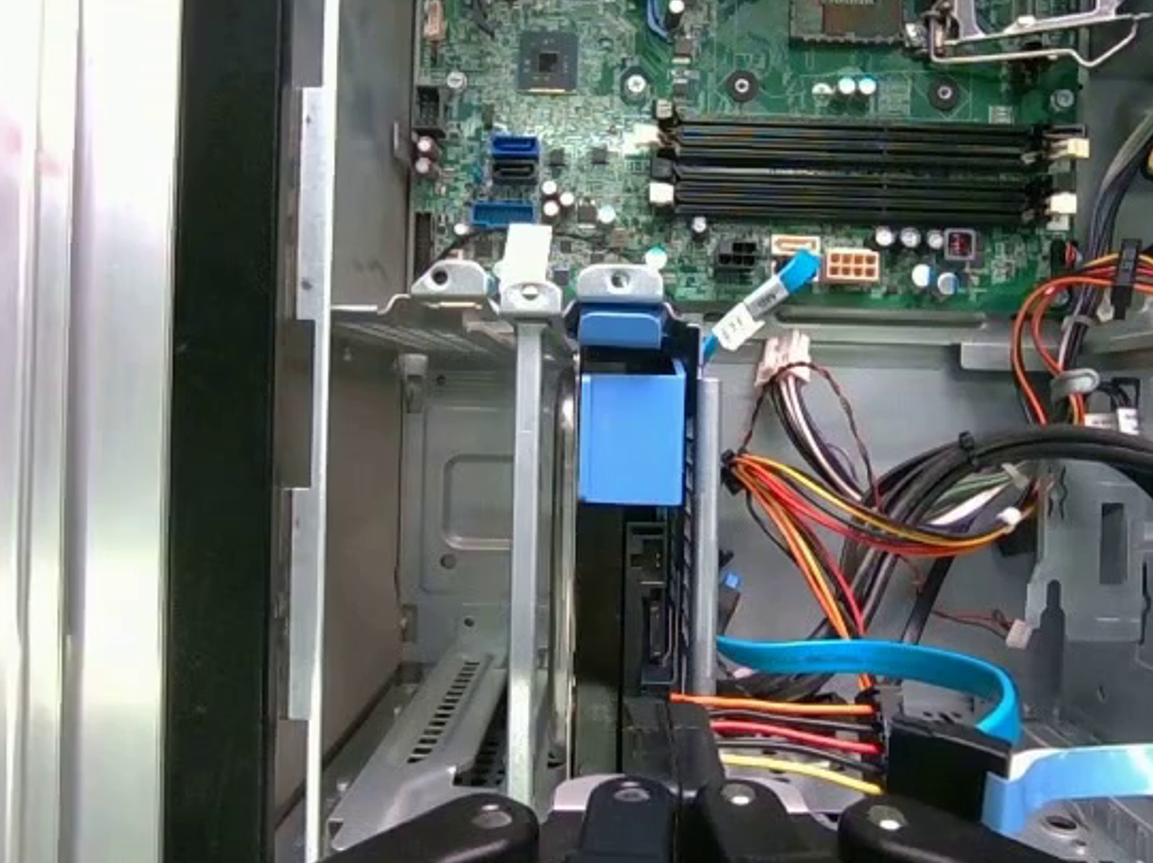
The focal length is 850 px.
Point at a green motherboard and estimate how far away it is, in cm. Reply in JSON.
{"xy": [561, 43], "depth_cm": 31.0}
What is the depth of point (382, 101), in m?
0.28
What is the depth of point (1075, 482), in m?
0.27
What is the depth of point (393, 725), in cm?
24.0
